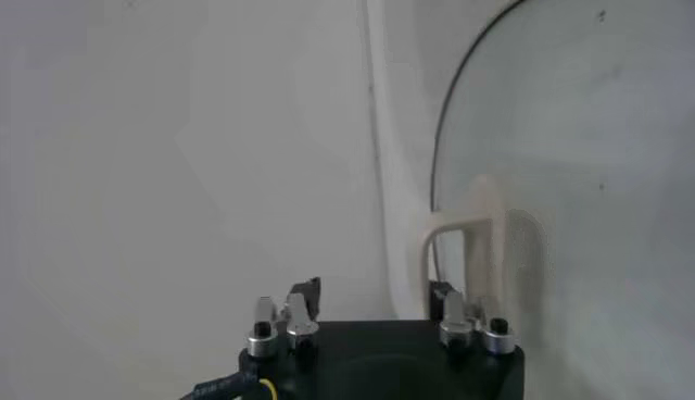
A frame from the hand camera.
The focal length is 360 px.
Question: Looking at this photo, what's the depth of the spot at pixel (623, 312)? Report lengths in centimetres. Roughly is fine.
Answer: That's 15 cm.

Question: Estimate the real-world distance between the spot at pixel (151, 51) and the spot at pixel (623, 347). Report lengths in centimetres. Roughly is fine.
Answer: Approximately 57 cm.

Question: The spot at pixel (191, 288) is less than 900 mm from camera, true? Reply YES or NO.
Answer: YES.

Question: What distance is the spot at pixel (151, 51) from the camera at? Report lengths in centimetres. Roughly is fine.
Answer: Close to 48 cm.

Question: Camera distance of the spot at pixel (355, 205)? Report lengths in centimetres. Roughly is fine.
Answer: The depth is 56 cm.

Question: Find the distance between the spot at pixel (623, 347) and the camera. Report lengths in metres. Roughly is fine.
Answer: It's 0.15 m away.

